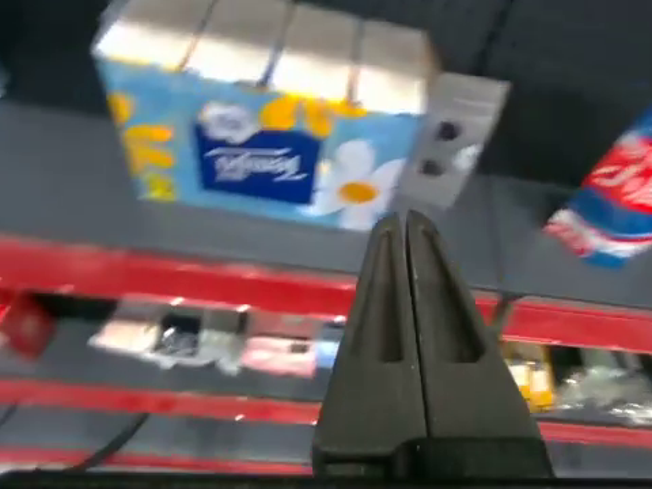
### The spot at pixel column 246, row 159 is less than 0.46m from camera, true? Reply YES or NO.
YES

### Give the depth of the flowered pack located at column 266, row 116 relative to the camera. Answer in a sentence.
The camera sees the flowered pack located at column 266, row 116 at a depth of 0.298m.

### Of the spot at pixel column 522, row 317 and the spot at pixel column 283, row 174, which is a longer way from the camera? Answer in a sentence.
Between the spot at pixel column 522, row 317 and the spot at pixel column 283, row 174, the more distant from the lens is the spot at pixel column 522, row 317.

### Which one is more distant from the lens: the spot at pixel column 285, row 173 or the spot at pixel column 264, row 405? Answer in a sentence.
When the spot at pixel column 285, row 173 and the spot at pixel column 264, row 405 are compared by camera distance, the farther is the spot at pixel column 264, row 405.

### Of the spot at pixel column 188, row 222 and the spot at pixel column 188, row 48, which is a longer way from the camera? Answer in a sentence.
Given the spot at pixel column 188, row 222 and the spot at pixel column 188, row 48, the farther one from the lens is the spot at pixel column 188, row 222.

